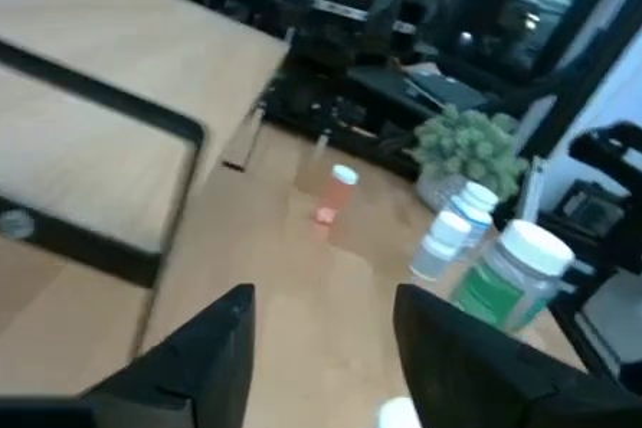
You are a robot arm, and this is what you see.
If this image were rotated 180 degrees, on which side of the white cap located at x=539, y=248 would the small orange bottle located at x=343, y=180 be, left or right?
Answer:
right
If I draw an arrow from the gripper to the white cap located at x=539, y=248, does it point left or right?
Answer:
right
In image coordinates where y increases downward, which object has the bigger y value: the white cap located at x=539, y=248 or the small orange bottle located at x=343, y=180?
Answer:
the white cap
